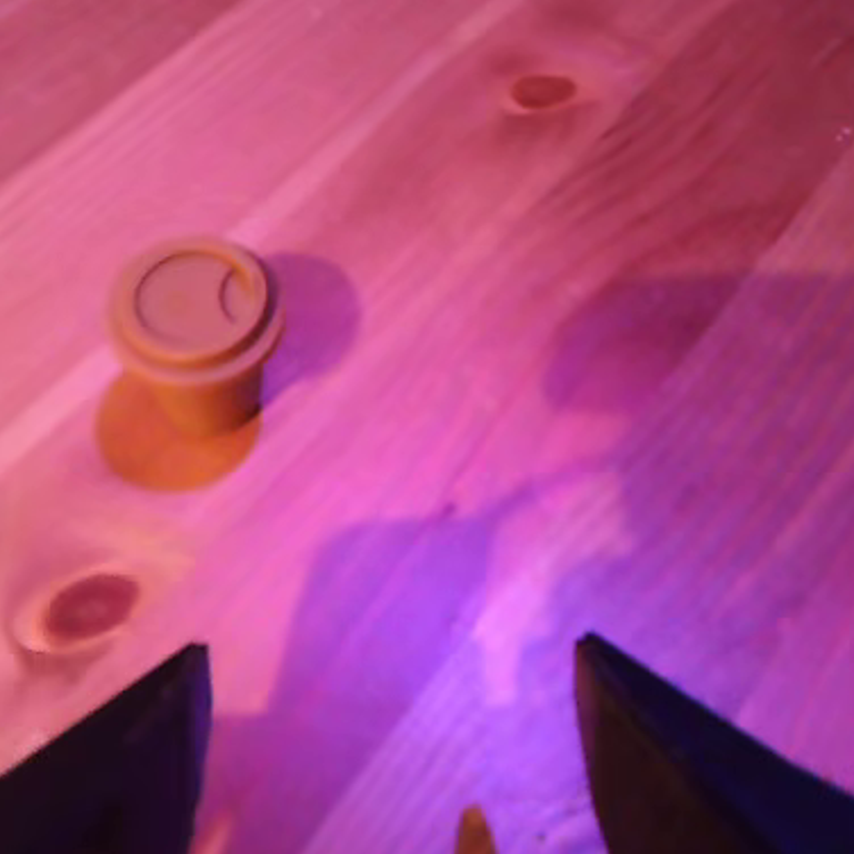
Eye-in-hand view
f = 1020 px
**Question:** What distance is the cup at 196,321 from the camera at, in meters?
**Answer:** I'd say 0.175 m.

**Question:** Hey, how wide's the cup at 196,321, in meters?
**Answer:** The cup at 196,321: about 0.028 m.

